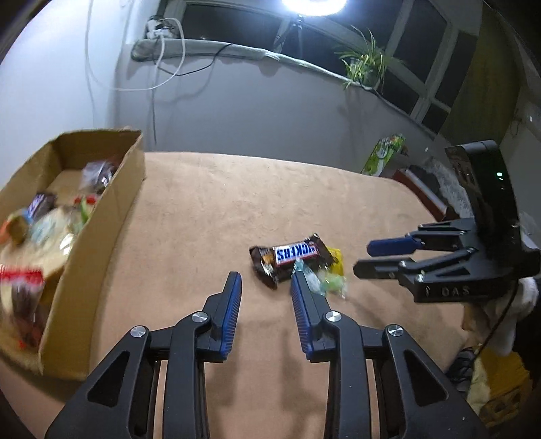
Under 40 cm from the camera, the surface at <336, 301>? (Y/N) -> Y.
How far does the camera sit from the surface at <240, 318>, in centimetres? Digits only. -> 15.4
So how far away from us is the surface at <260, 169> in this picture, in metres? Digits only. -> 0.314
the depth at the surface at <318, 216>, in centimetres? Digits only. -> 27.2
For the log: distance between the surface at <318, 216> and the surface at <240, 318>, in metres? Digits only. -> 0.171
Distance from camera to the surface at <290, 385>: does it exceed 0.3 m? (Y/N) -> N.
